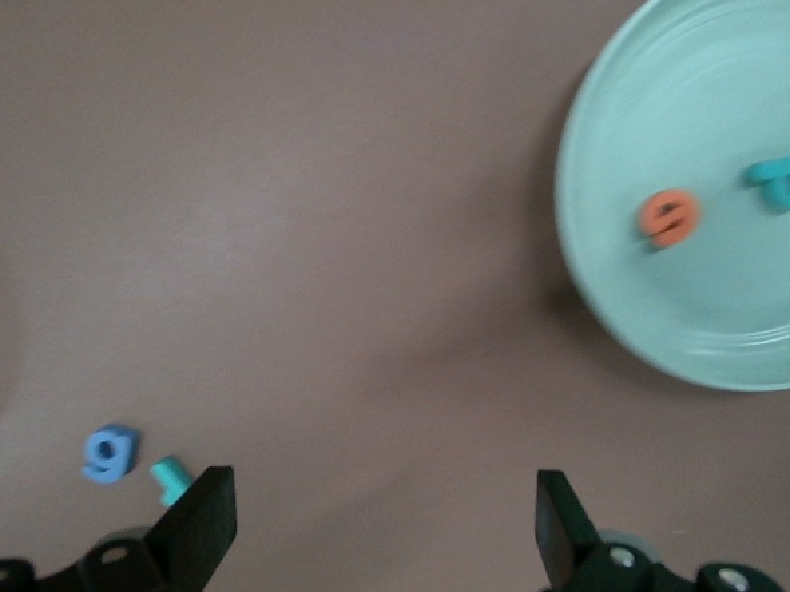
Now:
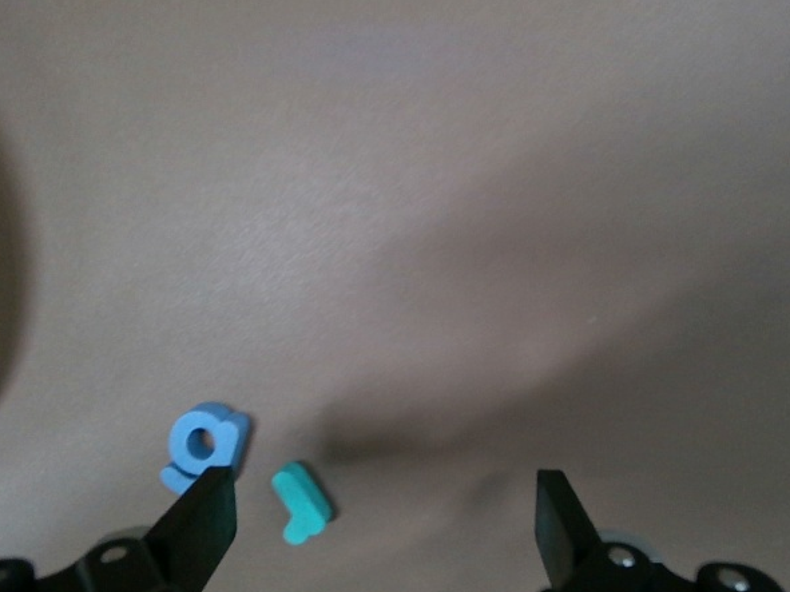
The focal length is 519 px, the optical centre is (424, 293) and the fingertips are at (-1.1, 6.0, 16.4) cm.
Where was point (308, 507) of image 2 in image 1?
[176, 483]
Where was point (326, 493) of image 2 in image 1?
[189, 473]
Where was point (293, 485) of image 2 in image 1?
[167, 470]
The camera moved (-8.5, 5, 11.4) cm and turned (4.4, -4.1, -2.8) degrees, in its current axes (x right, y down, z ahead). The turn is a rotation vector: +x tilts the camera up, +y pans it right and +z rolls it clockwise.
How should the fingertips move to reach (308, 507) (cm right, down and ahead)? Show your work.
Match in image 1: (176, 483)
Lens distortion: small
Without the rotation = (176, 483) rotated by (-4.4, 4.1, 2.8) degrees = (204, 511)
Shift in x = 204 − 308 = -104 px
Pixels from centre = 204 − 424 = -220 px
Depth = (focal length × move right − pixels from centre × move ahead) ÷ shift = (519 × (-8.5) − (-220) × 11.4) ÷ (-104) = (-4411.5 − (-2508)) ÷ (-104) = -1903.5 ÷ (-104) = 18.3 cm
Right of the camera = (x − centre x) × depth ÷ focal length = (308 − 424) × 18.3 ÷ 519 = -4.1 cm
Down from the camera = (y − centre y) × depth ÷ focal length = (507 − 293) × 18.3 ÷ 519 = 7.5 cm
Offset = (right, down, depth) − fingertips = (-4.1, 7.5, 18.3) − (-1.1, 6.0, 16.4) = (-3.0, 1.5, 1.9) cm
Would closing now pinch that exact spot? no
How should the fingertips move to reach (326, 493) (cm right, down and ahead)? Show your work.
Match in image 1: (189, 473)
Lens distortion: small
Without the rotation = (189, 473) rotated by (-4.4, 4.1, 2.8) degrees = (217, 502)
Shift in x = 217 − 326 = -109 px
Pixels from centre = 217 − 424 = -207 px
Depth = (focal length × move right − pixels from centre × move ahead) ÷ shift = (519 × (-8.5) − (-207) × 11.4) ÷ (-109) = (-4411.5 − (-2359.8)) ÷ (-109) = -2051.7 ÷ (-109) = 18.8 cm
Right of the camera = (x − centre x) × depth ÷ focal length = (326 − 424) × 18.8 ÷ 519 = -3.5 cm
Down from the camera = (y − centre y) × depth ÷ focal length = (493 − 293) × 18.8 ÷ 519 = 7.2 cm
Offset = (right, down, depth) − fingertips = (-3.5, 7.2, 18.8) − (-1.1, 6.0, 16.4) = (-2.4, 1.2, 2.4) cm
Would closing now pinch that exact spot? no
